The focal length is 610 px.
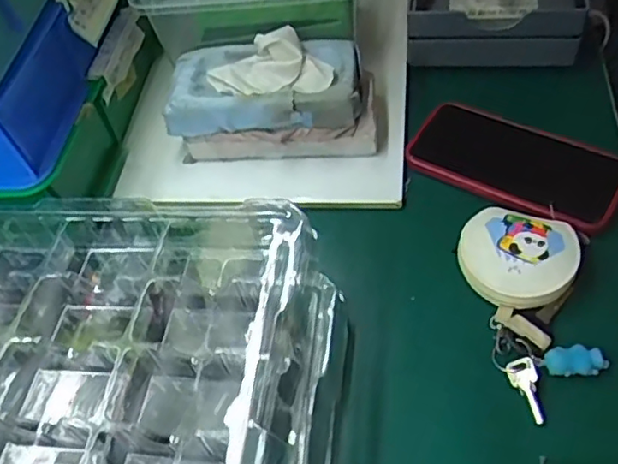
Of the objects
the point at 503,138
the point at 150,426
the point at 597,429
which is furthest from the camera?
the point at 503,138

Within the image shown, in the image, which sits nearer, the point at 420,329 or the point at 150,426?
the point at 150,426

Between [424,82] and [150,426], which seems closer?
[150,426]

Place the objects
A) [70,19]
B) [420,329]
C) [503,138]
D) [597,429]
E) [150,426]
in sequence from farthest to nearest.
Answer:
[503,138] > [70,19] > [420,329] > [597,429] > [150,426]

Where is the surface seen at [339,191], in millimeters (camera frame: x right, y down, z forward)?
(28, -37, 554)

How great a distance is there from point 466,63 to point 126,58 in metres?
0.319

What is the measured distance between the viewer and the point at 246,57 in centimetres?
52.1

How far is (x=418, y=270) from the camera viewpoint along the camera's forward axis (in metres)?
0.459

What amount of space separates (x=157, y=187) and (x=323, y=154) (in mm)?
160

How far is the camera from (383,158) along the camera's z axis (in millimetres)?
517

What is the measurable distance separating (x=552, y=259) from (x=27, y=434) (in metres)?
0.343

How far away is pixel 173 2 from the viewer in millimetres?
502

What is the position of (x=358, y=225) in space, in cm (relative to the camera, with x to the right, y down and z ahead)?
(4.0, -0.5, 48.7)

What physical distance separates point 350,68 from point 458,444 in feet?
0.984

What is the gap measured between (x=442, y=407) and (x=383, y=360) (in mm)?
50

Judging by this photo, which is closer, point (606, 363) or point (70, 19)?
point (606, 363)

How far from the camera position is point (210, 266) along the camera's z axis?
1.321 feet

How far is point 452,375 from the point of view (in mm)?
411

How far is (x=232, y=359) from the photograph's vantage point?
1.109ft

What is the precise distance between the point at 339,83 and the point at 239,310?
0.216 m

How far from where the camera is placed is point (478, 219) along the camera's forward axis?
1.461 ft

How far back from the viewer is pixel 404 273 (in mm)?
457

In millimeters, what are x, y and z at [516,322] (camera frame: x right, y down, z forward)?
(141, 61, 411)
